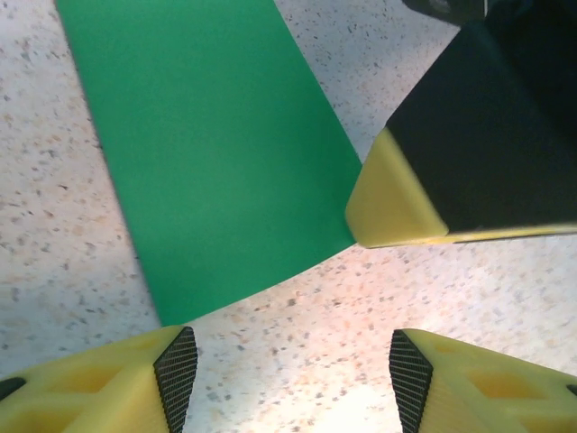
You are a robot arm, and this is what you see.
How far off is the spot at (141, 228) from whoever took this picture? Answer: 146 millimeters
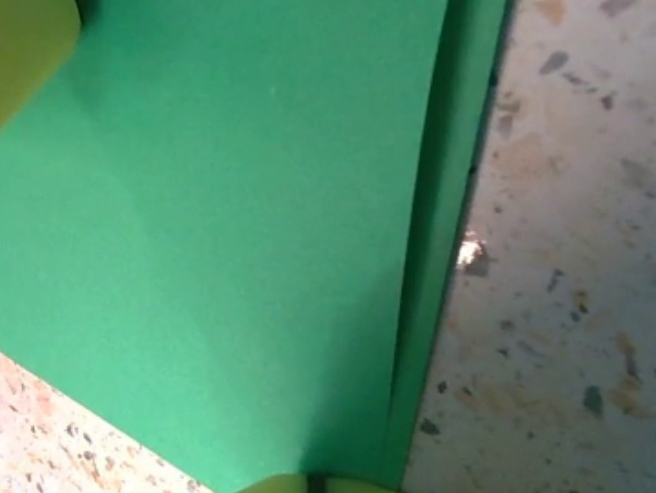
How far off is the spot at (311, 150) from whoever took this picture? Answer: 75 millimeters
